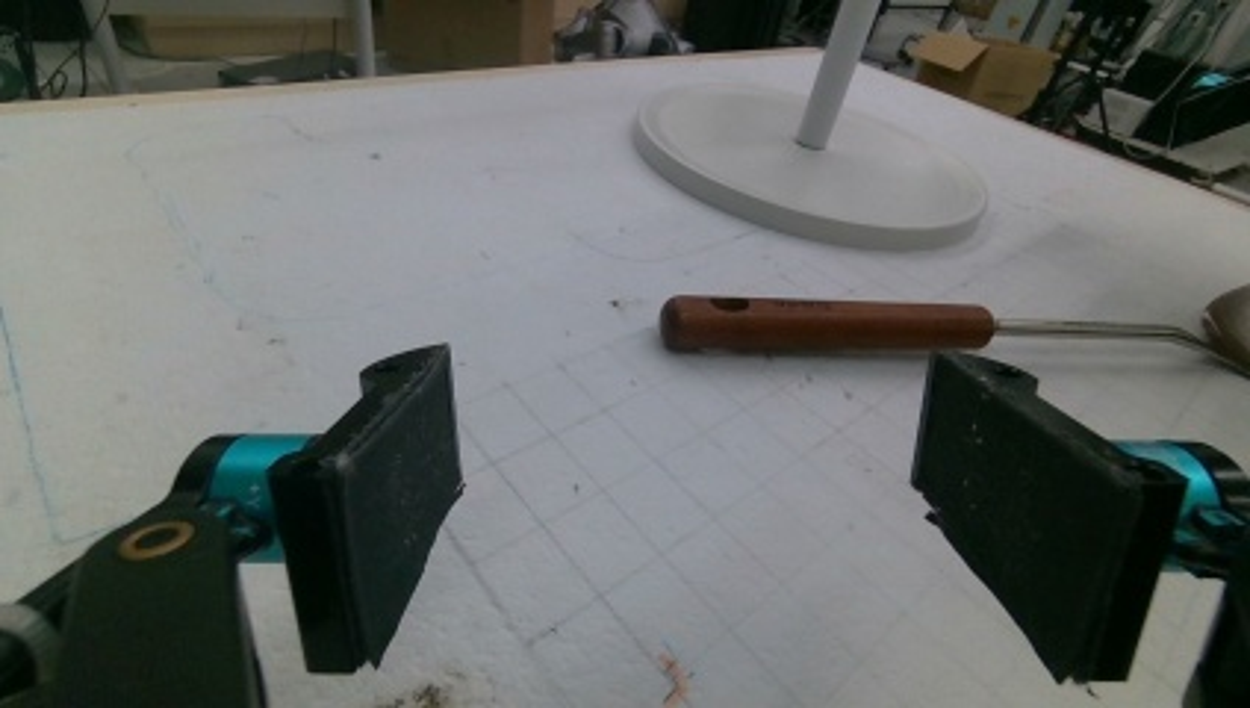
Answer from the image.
### Estimate the width of the brown wooden handle: is it below 3 centimetres? Answer yes or no.
yes

### Up or down in the image: which way must the white stand at pixel (847, 184) move to reach the brown wooden handle?
down

### Does moving the white stand at pixel (847, 184) to where the brown wooden handle is mean moving it farther from the camera or closer to the camera?
closer

